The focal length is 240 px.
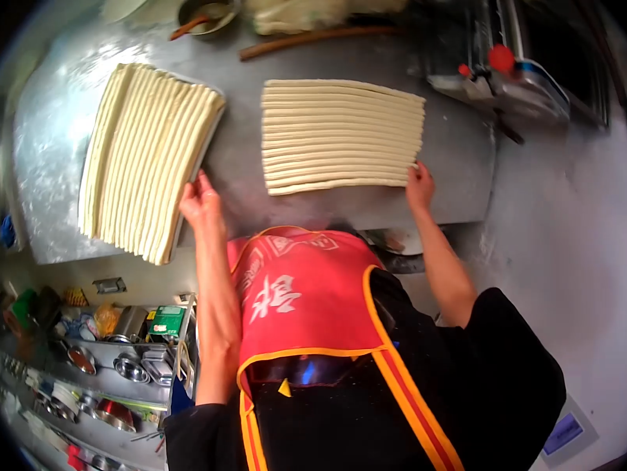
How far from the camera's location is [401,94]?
502 millimetres

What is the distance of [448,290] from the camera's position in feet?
1.31

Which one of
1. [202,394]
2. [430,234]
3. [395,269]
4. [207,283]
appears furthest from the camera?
[395,269]

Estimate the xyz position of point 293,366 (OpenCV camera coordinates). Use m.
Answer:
(-0.022, 0.132, 0.218)

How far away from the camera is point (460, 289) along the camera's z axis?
386 mm

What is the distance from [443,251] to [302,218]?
35.0 centimetres

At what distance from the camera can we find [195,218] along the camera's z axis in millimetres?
412

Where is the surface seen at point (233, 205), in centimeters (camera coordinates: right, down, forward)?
(-20.2, -7.5, 58.0)

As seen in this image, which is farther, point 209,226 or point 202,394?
point 209,226

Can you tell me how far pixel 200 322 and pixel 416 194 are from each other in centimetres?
54.4

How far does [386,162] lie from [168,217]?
544 mm

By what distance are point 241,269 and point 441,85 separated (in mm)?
652

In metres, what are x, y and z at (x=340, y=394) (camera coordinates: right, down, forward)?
(0.022, 0.136, 0.172)

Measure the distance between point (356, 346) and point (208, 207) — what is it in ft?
1.17

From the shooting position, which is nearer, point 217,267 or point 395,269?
point 217,267

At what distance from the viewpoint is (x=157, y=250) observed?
490 millimetres

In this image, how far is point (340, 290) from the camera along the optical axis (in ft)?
0.96

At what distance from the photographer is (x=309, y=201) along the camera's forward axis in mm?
601

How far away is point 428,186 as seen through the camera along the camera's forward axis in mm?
561

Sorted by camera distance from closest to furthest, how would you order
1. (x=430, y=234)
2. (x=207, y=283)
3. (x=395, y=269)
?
(x=207, y=283), (x=430, y=234), (x=395, y=269)

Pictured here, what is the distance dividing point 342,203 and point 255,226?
9.27 inches

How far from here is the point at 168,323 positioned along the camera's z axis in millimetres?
1203
